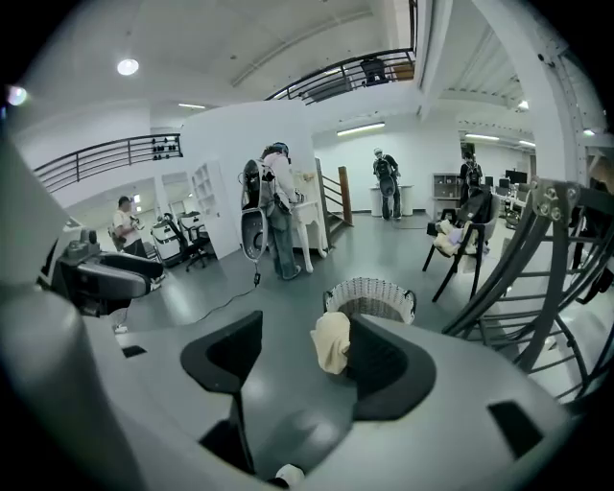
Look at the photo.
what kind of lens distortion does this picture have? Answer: strong fisheye distortion
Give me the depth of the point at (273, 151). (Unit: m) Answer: 1.31 m
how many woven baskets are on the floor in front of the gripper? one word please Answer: one
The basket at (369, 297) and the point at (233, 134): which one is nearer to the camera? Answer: The basket at (369, 297)
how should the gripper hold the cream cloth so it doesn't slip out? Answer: pinch a thick fold firmly
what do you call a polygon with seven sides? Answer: a polygon with seven sides is called a heptagon.
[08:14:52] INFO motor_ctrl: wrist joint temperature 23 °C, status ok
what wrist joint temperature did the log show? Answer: 23 °C
